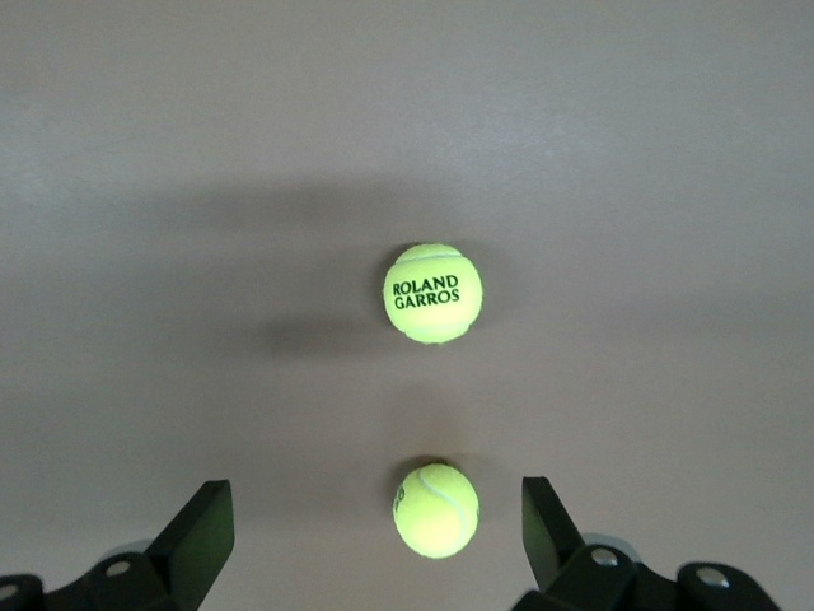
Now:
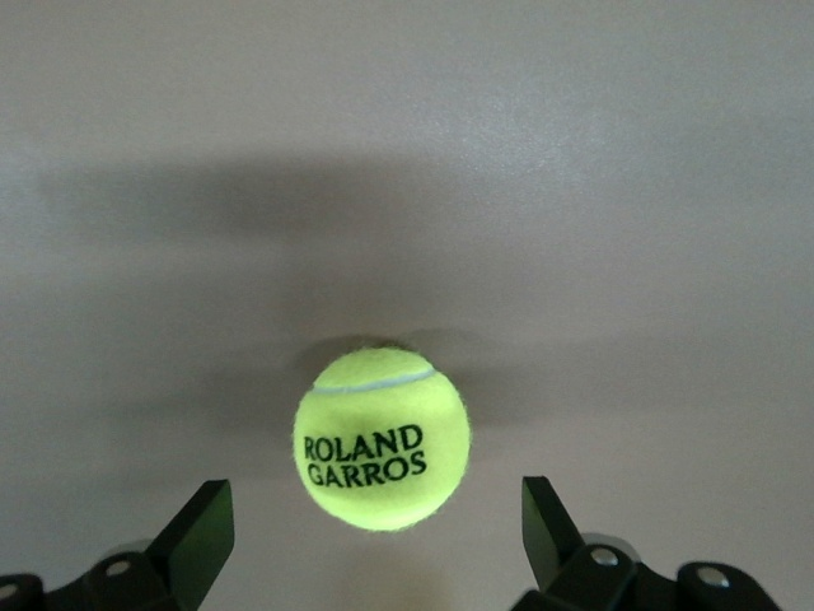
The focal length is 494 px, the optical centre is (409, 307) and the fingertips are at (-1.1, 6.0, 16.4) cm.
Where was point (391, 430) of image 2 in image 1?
[442, 276]
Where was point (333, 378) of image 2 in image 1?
[409, 255]
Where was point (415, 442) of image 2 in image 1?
[454, 284]
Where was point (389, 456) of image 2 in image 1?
[441, 289]
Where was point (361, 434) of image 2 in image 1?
[426, 278]
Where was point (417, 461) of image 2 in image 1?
[455, 294]
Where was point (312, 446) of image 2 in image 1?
[398, 287]
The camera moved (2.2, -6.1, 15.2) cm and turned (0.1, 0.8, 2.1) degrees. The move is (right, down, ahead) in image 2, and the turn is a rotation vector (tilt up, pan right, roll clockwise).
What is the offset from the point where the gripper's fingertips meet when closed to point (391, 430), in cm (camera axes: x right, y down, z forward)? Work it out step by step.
Same point in image 1: (442, 276)
Lens distortion: small
Corrected for the turn = (442, 276) rotated by (-0.1, -0.8, -2.1) degrees = (434, 276)
Disparity in y = 276 - 430 = -154 px
Pixels from centre = 276 - 307 = -31 px
Depth = (focal length × move down - pixels from centre × move ahead) / disparity = (494 × (-6.1) - (-31) × 15.2) / (-154) = (-3013.4 - (-471.2)) / (-154) = -2542.2 / (-154) = 16.5 cm
Right of the camera = (x - centre x) × depth / focal length = (391 - 409) × 16.5 / 494 = -0.6 cm
Down from the camera = (y - centre y) × depth / focal length = (430 - 307) × 16.5 / 494 = 4.1 cm
From the fingertips = (right, down, depth) - fingertips = (-0.6, 4.1, 16.5) - (-1.1, 6.0, 16.4) = (0.5, -1.9, 0.1) cm
Between the fingers? no
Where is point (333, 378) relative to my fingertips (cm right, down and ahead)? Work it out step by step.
Same point in image 1: (409, 255)
Lens distortion: small
Corrected for the turn = (409, 255) rotated by (-0.1, -0.8, -2.1) degrees = (400, 256)
Disparity in y = 256 - 378 = -122 px
Pixels from centre = 256 - 307 = -51 px
Depth = (focal length × move down - pixels from centre × move ahead) / disparity = (494 × (-6.1) - (-51) × 15.2) / (-122) = (-3013.4 - (-775.2)) / (-122) = -2238.2 / (-122) = 18.3 cm
Right of the camera = (x - centre x) × depth / focal length = (333 - 409) × 18.3 / 494 = -2.8 cm
Down from the camera = (y - centre y) × depth / focal length = (378 - 307) × 18.3 / 494 = 2.6 cm
From the fingertips = (right, down, depth) - fingertips = (-2.8, 2.6, 18.3) - (-1.1, 6.0, 16.4) = (-1.7, -3.4, 1.9) cm
Between the fingers? no
